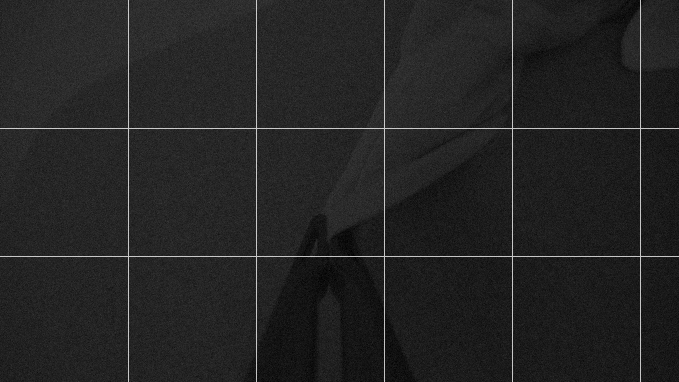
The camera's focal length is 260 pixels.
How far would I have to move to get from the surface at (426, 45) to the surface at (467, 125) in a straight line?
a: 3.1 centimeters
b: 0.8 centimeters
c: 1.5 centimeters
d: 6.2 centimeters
d: 6.2 centimeters
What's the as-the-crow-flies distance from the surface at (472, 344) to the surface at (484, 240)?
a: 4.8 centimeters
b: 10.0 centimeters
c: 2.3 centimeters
a: 4.8 centimeters
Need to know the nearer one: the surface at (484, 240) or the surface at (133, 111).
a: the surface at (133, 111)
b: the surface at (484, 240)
b: the surface at (484, 240)
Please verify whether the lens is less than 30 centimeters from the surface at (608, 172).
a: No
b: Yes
b: Yes
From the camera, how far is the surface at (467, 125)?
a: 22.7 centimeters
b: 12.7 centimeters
b: 12.7 centimeters
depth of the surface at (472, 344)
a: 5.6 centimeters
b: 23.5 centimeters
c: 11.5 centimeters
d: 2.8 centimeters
c: 11.5 centimeters
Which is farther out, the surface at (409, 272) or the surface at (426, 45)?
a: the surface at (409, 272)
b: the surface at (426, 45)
b: the surface at (426, 45)
